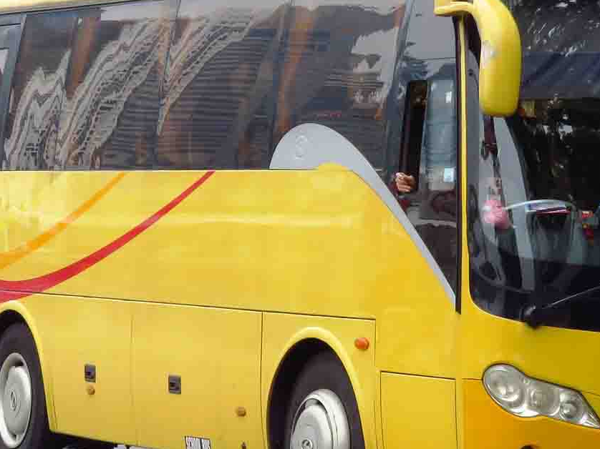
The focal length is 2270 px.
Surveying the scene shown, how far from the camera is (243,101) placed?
41.5 ft

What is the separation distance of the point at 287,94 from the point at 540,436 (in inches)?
107

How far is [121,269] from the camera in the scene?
13.8 m

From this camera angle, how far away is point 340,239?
11.6 meters

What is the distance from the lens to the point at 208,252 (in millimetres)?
12882

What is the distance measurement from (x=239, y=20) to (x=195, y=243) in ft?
4.27

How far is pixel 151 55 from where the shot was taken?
1373 centimetres

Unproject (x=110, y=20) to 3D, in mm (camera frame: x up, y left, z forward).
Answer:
(1290, 1194, 14325)

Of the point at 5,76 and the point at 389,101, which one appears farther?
the point at 5,76

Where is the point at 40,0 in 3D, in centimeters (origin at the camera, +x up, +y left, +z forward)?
(151, 174, 1526)

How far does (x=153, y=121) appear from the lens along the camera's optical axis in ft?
44.5

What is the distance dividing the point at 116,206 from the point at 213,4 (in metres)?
1.50

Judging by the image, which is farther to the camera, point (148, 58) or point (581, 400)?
point (148, 58)

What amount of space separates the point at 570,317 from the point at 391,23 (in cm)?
194

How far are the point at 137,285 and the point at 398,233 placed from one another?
2868mm

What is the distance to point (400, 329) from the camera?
36.4ft

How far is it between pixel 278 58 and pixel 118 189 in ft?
6.30

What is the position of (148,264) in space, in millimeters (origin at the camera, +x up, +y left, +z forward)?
(-236, 899, 13524)

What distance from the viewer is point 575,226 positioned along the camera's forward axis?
10595 millimetres

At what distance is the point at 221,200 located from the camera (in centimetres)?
1278
